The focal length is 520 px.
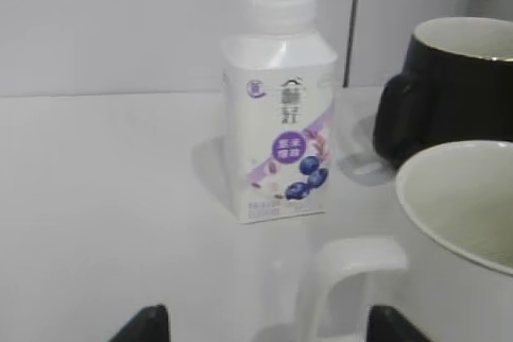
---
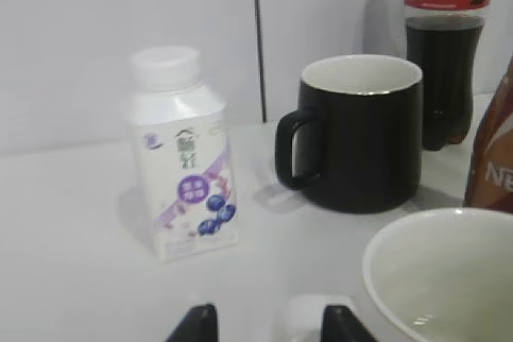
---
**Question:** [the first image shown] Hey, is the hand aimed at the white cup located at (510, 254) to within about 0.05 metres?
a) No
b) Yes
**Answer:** a

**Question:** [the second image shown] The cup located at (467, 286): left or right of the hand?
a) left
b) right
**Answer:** b

